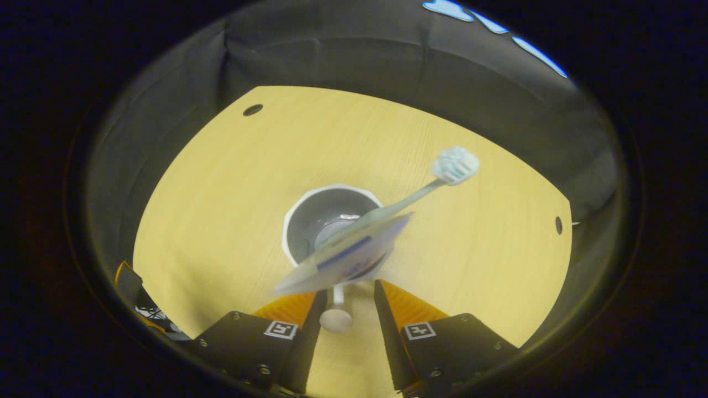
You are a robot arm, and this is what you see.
[request] Say the depth of the wooden desk at (x=221, y=182). Reply in plain English.
[reply] The distance between the lens and the wooden desk at (x=221, y=182) is 9.8 inches.
[request] I want to know how far the point at (x=266, y=321) is from the wooden desk at (x=221, y=182). Reply in plain English.
[reply] In the real scene, the point at (x=266, y=321) and the wooden desk at (x=221, y=182) are separated by 11.3 inches, point to point.
[request] Any idea how far the point at (x=301, y=176) is from the point at (x=484, y=182)? Reply in plain English.
[reply] The straight-line distance between the point at (x=301, y=176) and the point at (x=484, y=182) is 12.8 inches.
[request] So how far is the point at (x=447, y=133) from the point at (x=302, y=323)? Reply in plain English.
[reply] Going straight from the point at (x=447, y=133) to the point at (x=302, y=323) covers 16.1 inches.
[request] Compared to the point at (x=266, y=321), how much farther from the lens is the point at (x=277, y=260)? Reply in plain English.
[reply] The front-to-back separation from the point at (x=266, y=321) back to the point at (x=277, y=260) is 5.6 inches.
